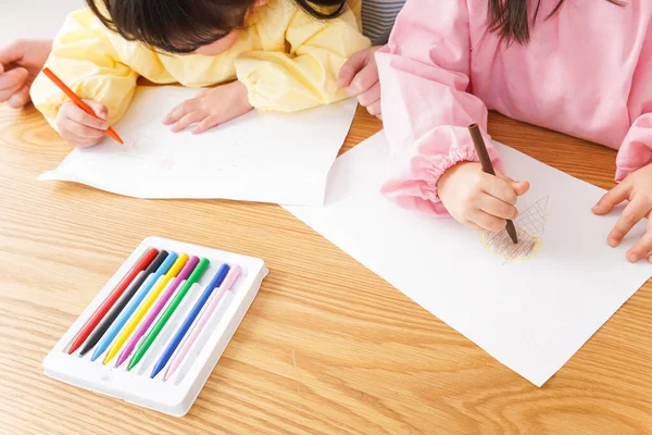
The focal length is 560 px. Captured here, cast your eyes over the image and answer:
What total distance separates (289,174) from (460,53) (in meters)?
0.23

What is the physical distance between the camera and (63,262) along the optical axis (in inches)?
22.9

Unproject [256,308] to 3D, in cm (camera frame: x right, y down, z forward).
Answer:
(-6, 8, 50)

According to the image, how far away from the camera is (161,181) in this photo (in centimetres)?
65

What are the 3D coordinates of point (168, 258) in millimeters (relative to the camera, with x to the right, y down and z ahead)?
(-153, 40, 544)

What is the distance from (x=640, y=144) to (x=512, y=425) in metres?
0.29

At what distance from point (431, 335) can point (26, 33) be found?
971 millimetres

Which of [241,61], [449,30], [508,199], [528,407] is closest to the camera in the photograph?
[528,407]

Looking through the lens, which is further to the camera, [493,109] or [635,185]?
[493,109]

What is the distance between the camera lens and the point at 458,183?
20.5 inches

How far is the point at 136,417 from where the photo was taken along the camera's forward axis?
0.45m

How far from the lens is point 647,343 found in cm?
42

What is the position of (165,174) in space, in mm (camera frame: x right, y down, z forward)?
(-190, -51, 663)

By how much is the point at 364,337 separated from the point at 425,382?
2.5 inches

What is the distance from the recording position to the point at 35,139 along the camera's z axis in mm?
767

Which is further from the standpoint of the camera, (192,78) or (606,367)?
(192,78)

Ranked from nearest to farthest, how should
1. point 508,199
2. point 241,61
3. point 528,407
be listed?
point 528,407
point 508,199
point 241,61

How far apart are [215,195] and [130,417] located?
0.25 m

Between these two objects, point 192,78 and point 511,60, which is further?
point 192,78

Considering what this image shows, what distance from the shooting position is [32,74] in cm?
88

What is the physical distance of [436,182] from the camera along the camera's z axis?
543mm

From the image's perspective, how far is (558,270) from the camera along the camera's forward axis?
1.56ft

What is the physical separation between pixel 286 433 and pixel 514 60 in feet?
1.51
